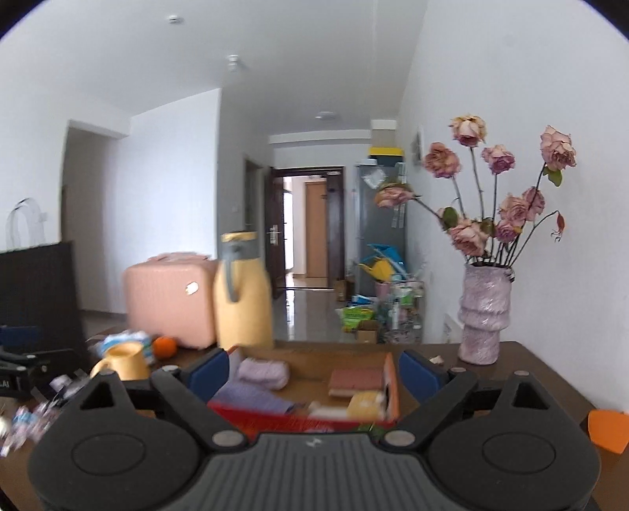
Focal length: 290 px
Along the viewing direction, how far away is the surface at column 416, row 309?
[a] 4.14m
[b] 7.80m
[c] 2.19m
[d] 14.72m
Answer:
c
Say which is nearer to the lens: the surface at column 346, row 246 or the surface at column 415, row 40.
[a] the surface at column 415, row 40
[b] the surface at column 346, row 246
Answer:
a
Give me the range from the camera to the surface at column 527, row 313.
[a] 0.70m
[b] 1.46m
Answer:
a
